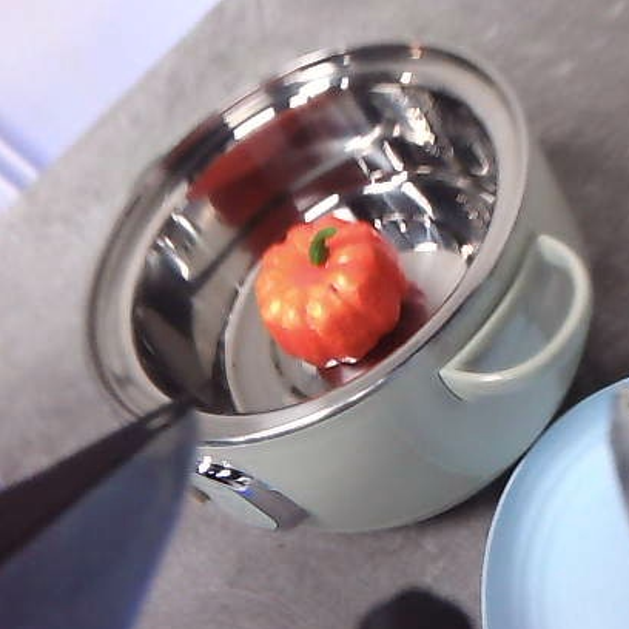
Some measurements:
Q: For someone facing the lens head-on, which arm, right or left, could reach the blue plate @ <569, 581> without crossing their body?
A: Left.
Q: Would cropping away the left half of the photo leave the part of the blue plate @ <569, 581> in it?
A: Yes.
